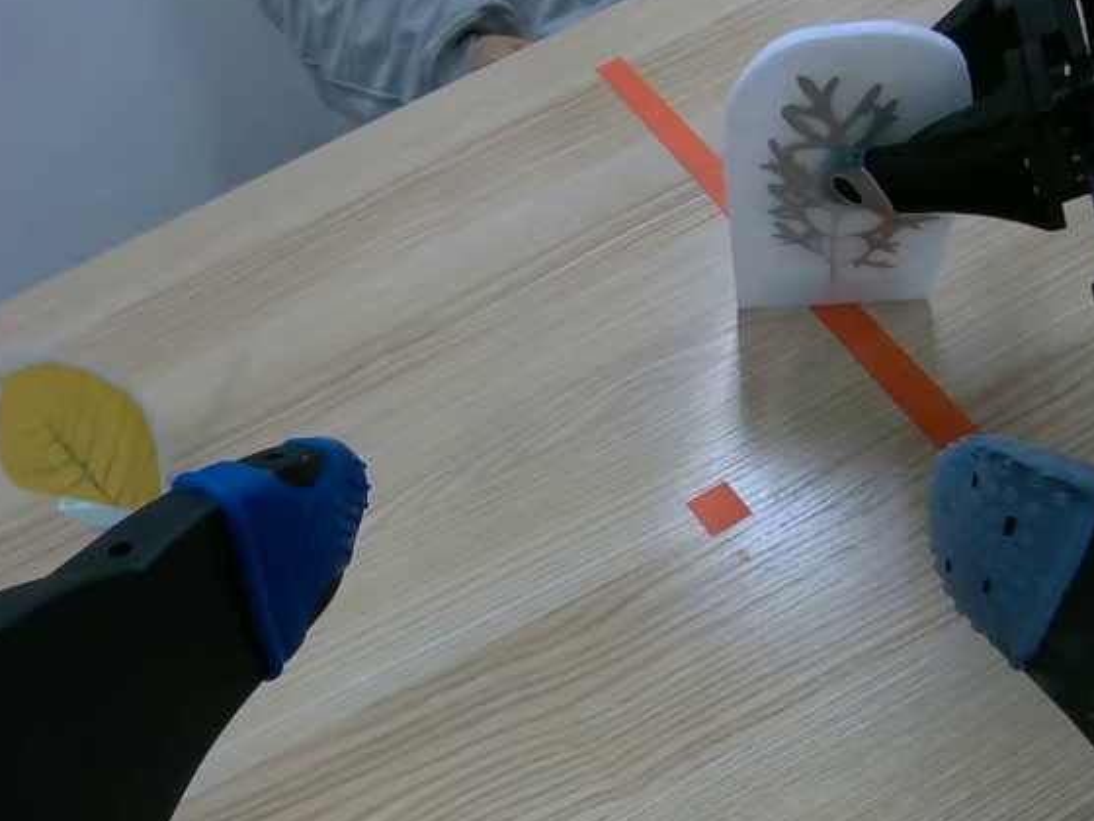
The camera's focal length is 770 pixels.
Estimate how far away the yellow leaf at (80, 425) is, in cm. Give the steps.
True size ~ 5.9 cm
Opposite edges: (68, 496), (91, 371)
Size in pixels = sqrt((91 - 68)**2 + (496 - 371)**2) = 127 px
Distance = focal length * true size / size in pixels = 770 * 5.9 / 127 = 35.8 cm
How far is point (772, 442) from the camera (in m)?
0.340
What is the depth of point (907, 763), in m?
0.263
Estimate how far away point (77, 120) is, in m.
0.831
